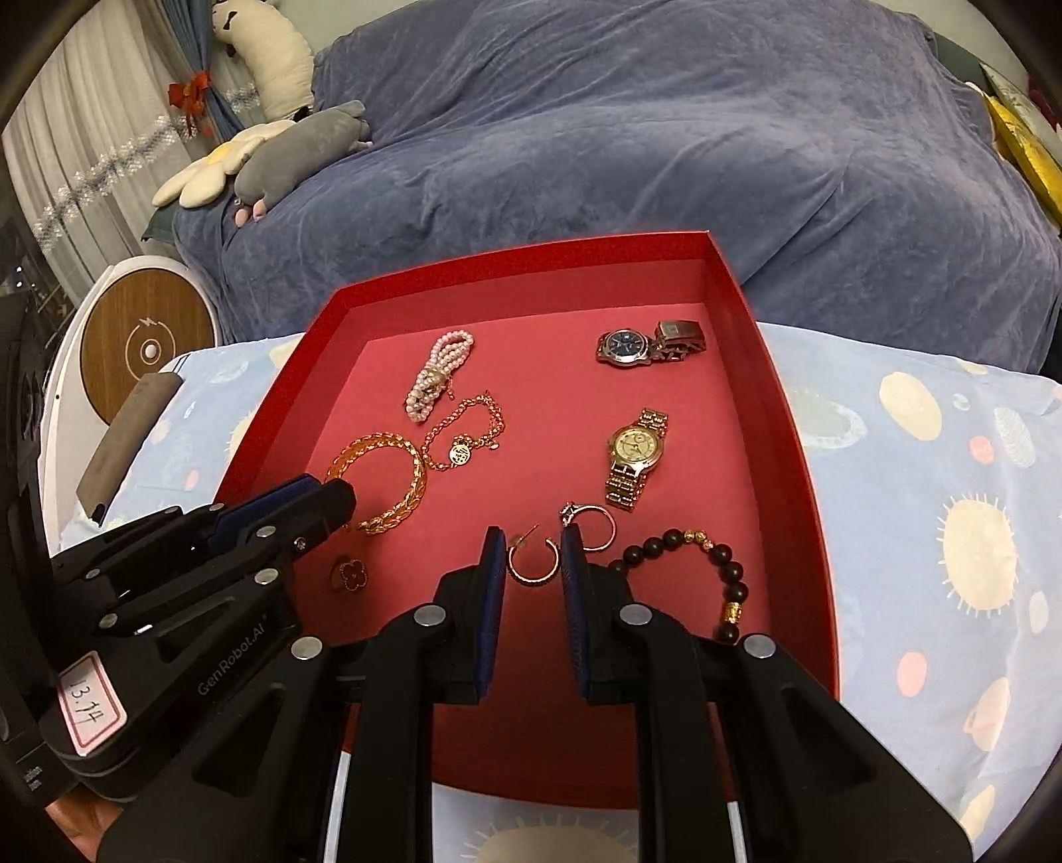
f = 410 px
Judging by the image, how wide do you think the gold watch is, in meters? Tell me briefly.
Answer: My estimate is 0.021 m.
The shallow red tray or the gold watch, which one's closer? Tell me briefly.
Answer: The gold watch.
